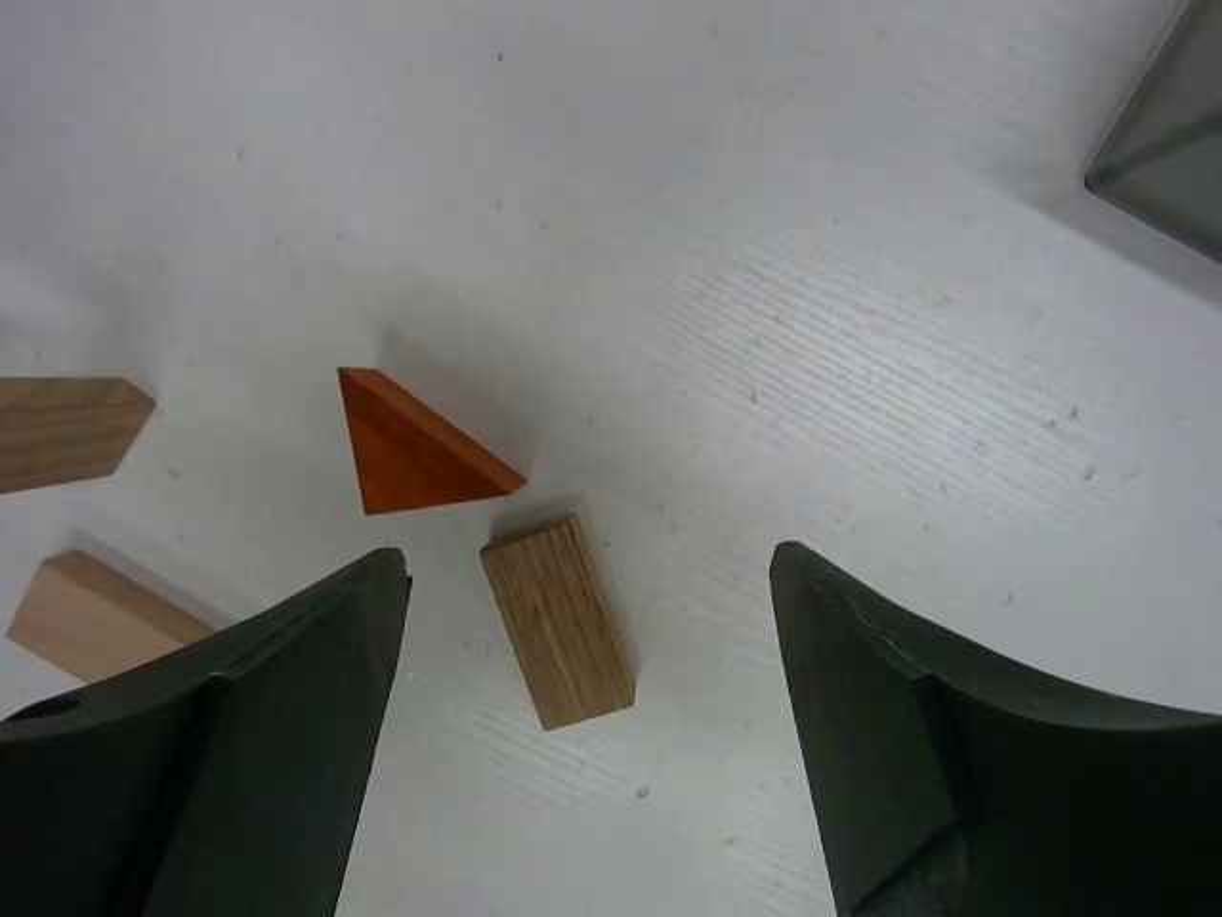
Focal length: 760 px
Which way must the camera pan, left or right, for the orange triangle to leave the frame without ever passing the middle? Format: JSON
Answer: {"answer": "right"}
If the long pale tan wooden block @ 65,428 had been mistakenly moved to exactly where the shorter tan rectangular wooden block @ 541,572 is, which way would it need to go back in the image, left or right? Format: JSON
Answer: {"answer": "left"}
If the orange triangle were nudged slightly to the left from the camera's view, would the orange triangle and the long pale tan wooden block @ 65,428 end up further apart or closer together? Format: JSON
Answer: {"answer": "closer together"}
